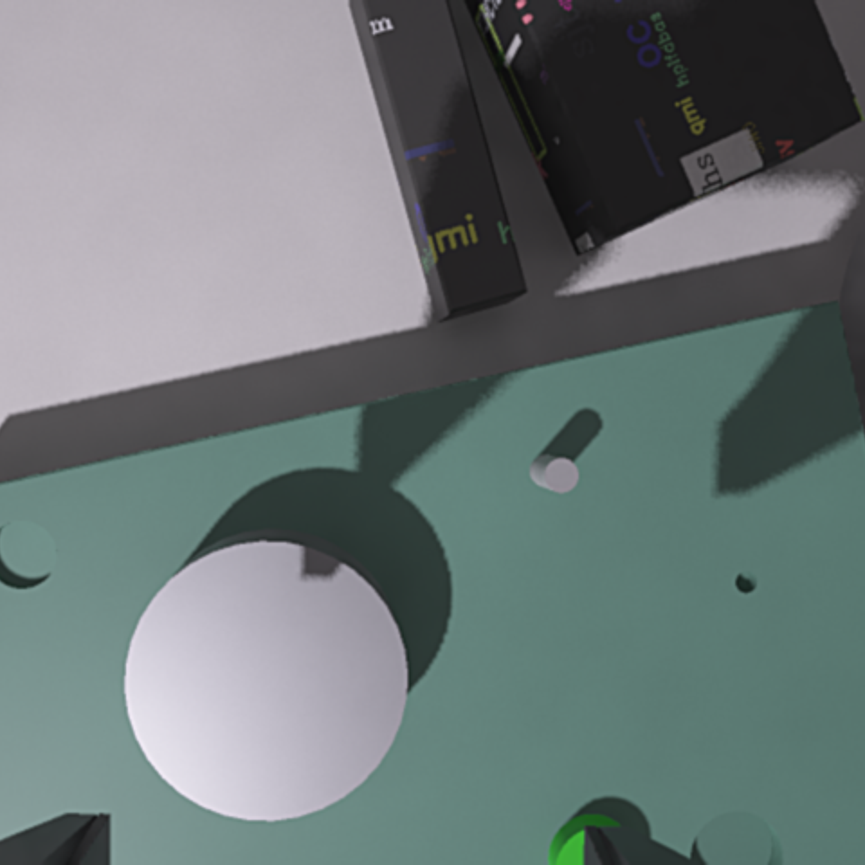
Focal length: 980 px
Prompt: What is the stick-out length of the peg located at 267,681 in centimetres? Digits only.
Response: 2

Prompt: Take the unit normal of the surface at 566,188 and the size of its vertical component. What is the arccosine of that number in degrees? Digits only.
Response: 90

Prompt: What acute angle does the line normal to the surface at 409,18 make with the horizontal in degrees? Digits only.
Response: 90

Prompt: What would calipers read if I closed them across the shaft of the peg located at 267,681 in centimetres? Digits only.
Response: 5

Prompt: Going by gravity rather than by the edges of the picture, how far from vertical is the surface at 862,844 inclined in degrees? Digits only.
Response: 90

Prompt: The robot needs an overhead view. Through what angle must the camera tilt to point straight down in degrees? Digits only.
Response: 6

